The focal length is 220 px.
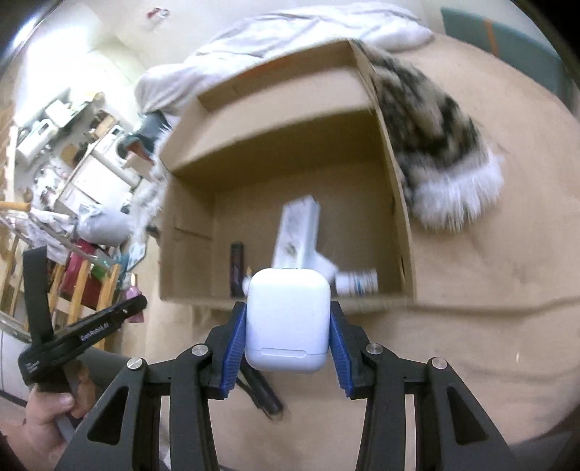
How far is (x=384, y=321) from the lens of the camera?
0.804ft

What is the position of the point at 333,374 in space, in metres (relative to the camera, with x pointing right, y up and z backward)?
(0.055, -0.151, -0.240)

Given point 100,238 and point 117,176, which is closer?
point 100,238

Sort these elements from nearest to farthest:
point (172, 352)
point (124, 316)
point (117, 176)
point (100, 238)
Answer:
point (124, 316), point (172, 352), point (100, 238), point (117, 176)

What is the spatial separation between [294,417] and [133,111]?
366.5 centimetres

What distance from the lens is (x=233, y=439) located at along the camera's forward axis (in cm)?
23.5

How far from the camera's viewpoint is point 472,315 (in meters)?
0.192

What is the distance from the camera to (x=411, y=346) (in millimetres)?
216

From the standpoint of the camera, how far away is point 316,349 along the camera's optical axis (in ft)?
0.322

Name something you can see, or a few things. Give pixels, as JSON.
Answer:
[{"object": "cardboard box", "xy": [290, 152]}]

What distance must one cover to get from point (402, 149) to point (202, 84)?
541mm

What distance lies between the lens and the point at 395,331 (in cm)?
23.3

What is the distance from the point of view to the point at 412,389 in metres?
0.061

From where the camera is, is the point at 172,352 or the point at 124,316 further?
the point at 172,352

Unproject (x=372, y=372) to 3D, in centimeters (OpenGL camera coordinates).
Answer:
(3.0, -4.4, -6.8)

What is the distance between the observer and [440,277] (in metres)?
0.234

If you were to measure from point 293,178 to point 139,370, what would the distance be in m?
0.291

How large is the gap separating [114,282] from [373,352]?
172.3 centimetres
